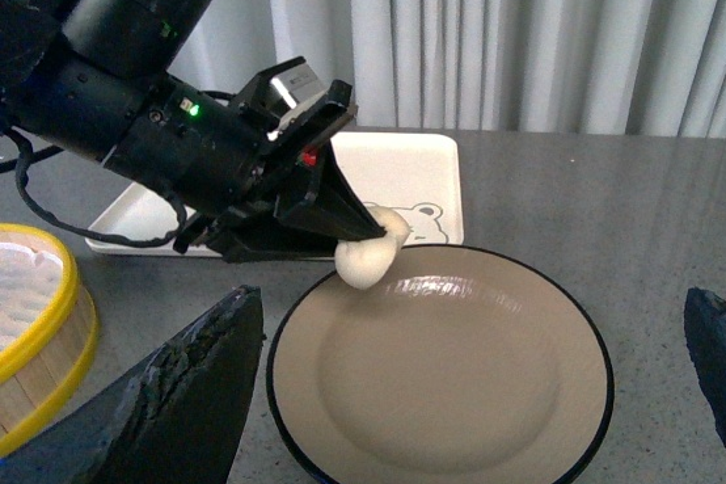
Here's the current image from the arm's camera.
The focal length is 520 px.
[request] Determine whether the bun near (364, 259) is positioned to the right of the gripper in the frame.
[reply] no
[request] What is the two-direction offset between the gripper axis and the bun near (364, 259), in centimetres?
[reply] It's 4.5 centimetres to the left and 14.6 centimetres down in the gripper's frame.
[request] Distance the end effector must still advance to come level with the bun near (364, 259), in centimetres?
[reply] 20.0 centimetres or so.
